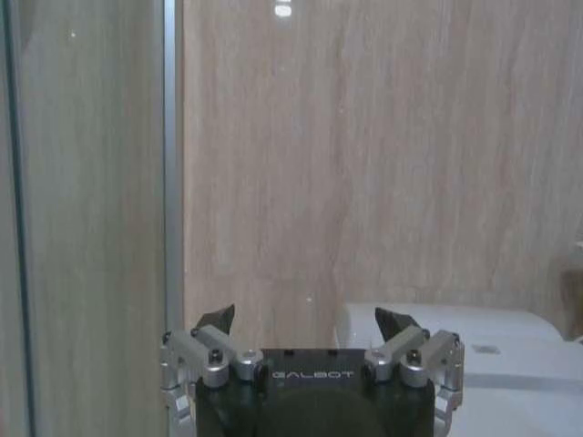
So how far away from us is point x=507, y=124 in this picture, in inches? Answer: 27.0 inches
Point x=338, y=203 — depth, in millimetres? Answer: 697 millimetres
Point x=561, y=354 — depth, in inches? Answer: 19.3 inches
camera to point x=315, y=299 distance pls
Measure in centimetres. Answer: 71.9 centimetres
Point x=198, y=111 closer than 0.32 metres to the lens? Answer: no
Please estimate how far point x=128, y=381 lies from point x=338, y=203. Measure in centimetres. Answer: 57.8 centimetres
